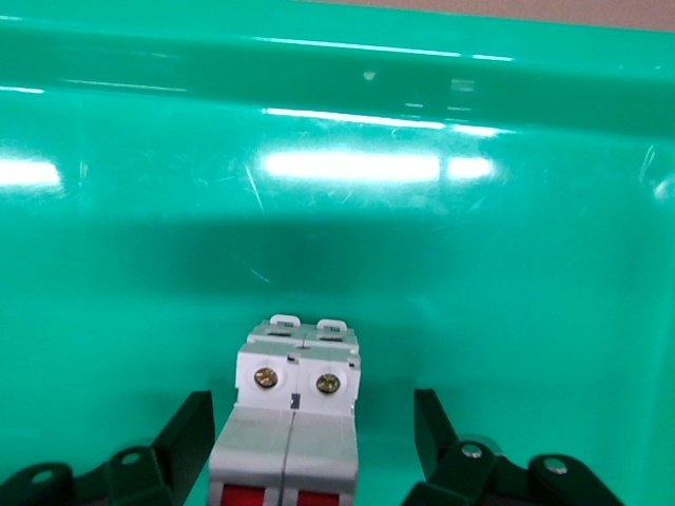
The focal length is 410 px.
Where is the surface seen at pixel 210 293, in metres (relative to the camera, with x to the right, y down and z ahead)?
(-0.050, 0.015, 0.156)

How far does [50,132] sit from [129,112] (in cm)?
3.0

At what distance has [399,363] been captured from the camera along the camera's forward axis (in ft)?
0.525

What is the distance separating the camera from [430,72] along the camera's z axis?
128 millimetres

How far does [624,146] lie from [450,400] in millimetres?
117

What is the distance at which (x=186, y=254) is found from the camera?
6.07 inches

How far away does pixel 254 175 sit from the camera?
151 mm

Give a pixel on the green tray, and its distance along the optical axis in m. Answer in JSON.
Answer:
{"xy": [338, 211], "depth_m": 0.153}

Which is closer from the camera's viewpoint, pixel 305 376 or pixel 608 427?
pixel 305 376

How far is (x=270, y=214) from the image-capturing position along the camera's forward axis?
0.501 ft

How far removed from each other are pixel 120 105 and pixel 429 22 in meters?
0.111

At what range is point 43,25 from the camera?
120 millimetres

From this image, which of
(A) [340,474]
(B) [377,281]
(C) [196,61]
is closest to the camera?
(A) [340,474]

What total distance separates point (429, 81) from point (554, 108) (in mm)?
45

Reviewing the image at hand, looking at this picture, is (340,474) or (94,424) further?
(94,424)

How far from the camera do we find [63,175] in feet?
0.492

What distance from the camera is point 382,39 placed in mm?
119

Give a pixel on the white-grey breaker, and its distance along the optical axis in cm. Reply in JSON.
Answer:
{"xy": [293, 416], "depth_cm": 11.5}

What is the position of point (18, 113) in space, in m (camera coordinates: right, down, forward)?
(-0.117, -0.051, 0.147)
